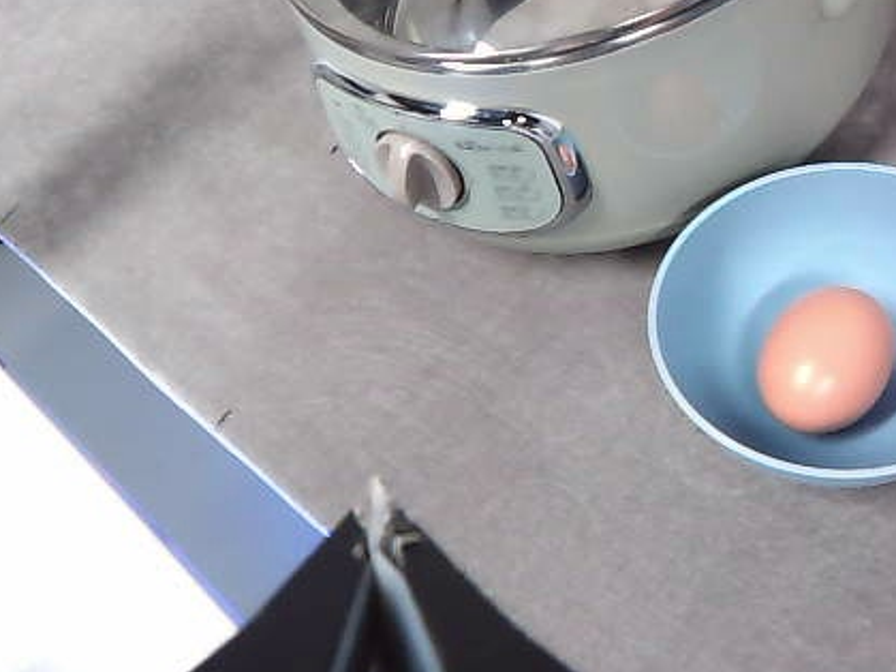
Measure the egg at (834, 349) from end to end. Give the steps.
Actual size ≈ 5.4 cm
Opposite edges: (785, 423), (869, 297)
Apparent size = √((869 - 785)² + (423 - 297)²) = 151 px
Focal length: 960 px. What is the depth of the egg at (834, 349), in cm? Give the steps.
Distance from the camera = focal length × actual size / apparent size = 960 × 5.4 / 151 = 34.3 cm
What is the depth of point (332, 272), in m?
0.48
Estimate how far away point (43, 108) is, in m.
0.61
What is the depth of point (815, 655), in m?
0.33
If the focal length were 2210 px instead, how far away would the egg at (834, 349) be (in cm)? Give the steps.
Distance from the camera = focal length × actual size / apparent size = 2210 × 5.4 / 151 = 79.0 cm
